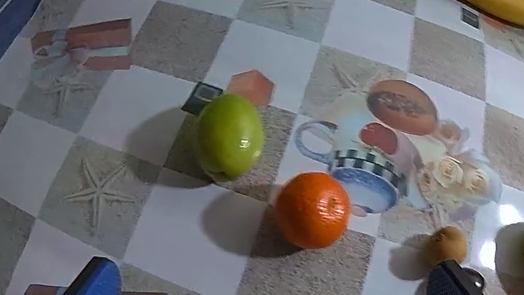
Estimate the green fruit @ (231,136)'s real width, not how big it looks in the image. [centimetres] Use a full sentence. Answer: The true width of the green fruit @ (231,136) is 3.7 cm.
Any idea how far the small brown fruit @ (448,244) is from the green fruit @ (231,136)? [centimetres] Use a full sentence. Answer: Measured point to point, the small brown fruit @ (448,244) and the green fruit @ (231,136) are 13.3 cm apart.
